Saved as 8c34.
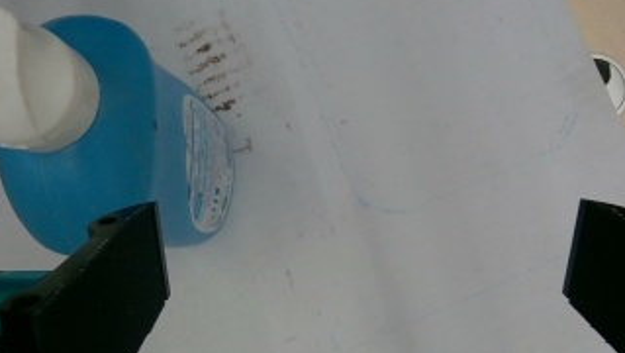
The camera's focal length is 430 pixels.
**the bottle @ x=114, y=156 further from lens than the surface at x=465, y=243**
No.

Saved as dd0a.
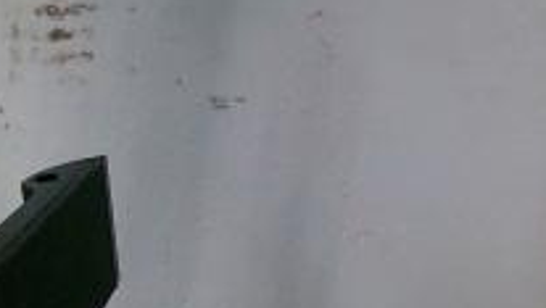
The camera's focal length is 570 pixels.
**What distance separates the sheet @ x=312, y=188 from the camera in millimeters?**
I'd say 264 millimetres.

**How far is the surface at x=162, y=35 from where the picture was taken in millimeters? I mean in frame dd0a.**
It's roughly 267 millimetres from the lens.

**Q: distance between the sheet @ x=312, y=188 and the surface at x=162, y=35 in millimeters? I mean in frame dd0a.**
About 99 millimetres.

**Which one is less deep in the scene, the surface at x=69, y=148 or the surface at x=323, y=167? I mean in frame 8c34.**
The surface at x=69, y=148 is nearer the lens.

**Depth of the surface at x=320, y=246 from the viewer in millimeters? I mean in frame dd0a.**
I'd estimate 264 millimetres.

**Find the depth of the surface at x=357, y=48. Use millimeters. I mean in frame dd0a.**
262 millimetres or so.

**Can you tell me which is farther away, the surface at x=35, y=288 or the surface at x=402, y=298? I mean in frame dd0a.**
It's the surface at x=402, y=298.

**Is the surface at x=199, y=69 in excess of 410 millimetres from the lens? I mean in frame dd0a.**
No.

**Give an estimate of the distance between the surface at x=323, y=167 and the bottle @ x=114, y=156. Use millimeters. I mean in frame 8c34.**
Approximately 180 millimetres.

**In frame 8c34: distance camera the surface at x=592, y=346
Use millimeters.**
Close to 287 millimetres.

